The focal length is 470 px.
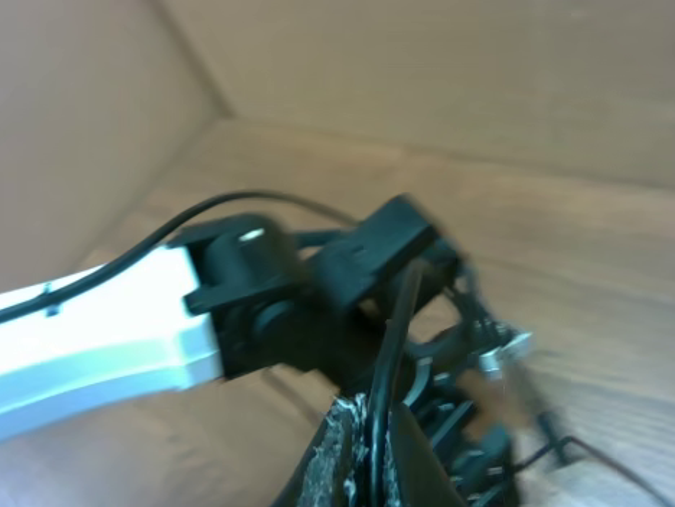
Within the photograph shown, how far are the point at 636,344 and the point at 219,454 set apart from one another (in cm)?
48.2

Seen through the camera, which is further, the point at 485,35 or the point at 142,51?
the point at 142,51

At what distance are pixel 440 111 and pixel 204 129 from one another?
1.990 feet

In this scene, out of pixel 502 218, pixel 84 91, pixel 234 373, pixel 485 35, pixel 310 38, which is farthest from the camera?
pixel 84 91

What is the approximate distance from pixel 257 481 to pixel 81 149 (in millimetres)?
693

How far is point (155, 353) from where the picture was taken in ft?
0.73

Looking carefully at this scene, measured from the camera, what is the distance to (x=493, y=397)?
476 mm

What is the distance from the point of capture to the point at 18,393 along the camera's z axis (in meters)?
0.21

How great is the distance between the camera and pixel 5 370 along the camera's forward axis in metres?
0.20

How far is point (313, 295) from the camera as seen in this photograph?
0.25 m

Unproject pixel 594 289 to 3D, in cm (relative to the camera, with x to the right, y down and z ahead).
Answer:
(28.9, 4.1, 49.9)

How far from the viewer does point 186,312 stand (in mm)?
223

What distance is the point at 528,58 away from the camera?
0.52 meters

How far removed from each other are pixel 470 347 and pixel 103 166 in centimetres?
84.7

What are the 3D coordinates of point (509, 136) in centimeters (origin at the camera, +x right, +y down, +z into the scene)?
(23.8, -16.1, 62.5)

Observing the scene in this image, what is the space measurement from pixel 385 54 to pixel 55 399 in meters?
0.58

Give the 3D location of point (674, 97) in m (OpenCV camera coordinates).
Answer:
(0.351, -0.163, 0.452)

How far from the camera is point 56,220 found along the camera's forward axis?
0.90m

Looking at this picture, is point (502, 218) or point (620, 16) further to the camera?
point (502, 218)

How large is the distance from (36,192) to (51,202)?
2.8 cm

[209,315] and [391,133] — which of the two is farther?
[391,133]

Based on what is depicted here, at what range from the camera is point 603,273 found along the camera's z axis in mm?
505

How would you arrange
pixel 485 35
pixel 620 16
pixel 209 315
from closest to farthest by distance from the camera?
pixel 209 315, pixel 620 16, pixel 485 35
